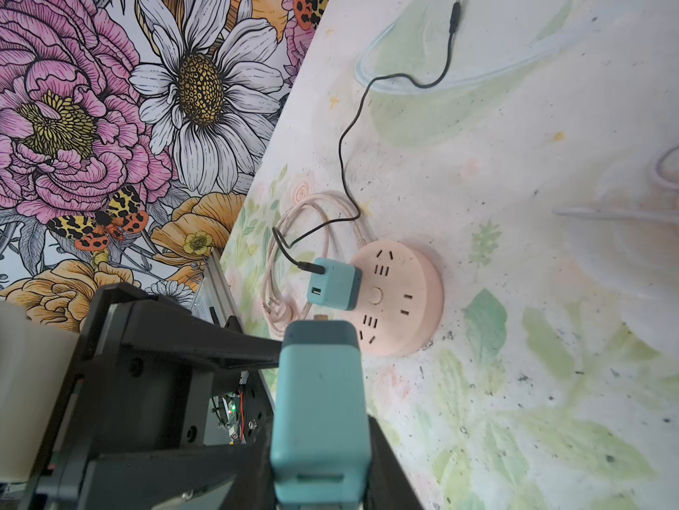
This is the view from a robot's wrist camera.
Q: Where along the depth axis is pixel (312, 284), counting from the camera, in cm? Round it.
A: approx. 26 centimetres
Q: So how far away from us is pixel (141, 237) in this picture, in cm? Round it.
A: approx. 56 centimetres
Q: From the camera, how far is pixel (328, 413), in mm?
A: approx. 77 millimetres
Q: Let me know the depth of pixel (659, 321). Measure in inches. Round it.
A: approx. 7 inches
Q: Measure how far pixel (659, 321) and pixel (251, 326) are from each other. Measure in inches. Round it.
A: approx. 18 inches
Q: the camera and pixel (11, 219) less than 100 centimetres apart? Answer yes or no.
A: yes
